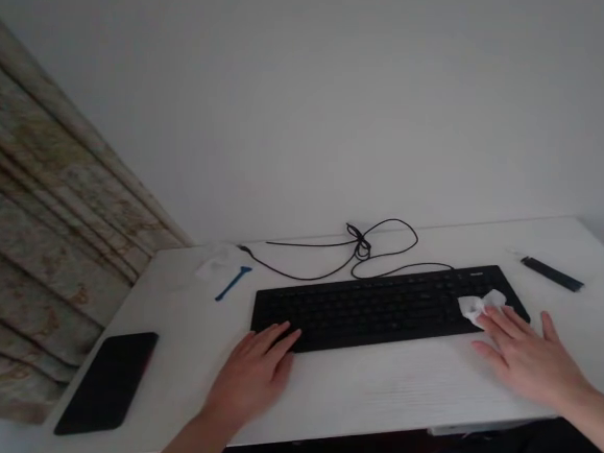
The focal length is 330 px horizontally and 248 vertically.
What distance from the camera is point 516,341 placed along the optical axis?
349 millimetres

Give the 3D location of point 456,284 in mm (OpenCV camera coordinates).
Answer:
(251, 125, 479)

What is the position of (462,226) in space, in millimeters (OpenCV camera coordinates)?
(345, -1, 642)

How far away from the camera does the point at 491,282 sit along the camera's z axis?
1.542 feet

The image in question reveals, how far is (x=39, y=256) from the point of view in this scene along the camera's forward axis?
493 millimetres

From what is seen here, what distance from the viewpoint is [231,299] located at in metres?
0.59

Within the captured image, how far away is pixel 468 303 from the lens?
432 millimetres

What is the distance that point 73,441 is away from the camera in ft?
1.42

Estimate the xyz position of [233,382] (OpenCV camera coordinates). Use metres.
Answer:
(-0.079, 0.253, 0.405)

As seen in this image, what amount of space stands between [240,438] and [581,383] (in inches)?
15.34

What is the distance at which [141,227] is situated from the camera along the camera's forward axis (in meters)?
0.69

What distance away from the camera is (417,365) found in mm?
400

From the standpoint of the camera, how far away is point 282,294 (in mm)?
554

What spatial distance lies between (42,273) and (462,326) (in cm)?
56.0

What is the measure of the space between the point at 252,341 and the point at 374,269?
0.819 feet

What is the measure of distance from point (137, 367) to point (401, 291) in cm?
41.7
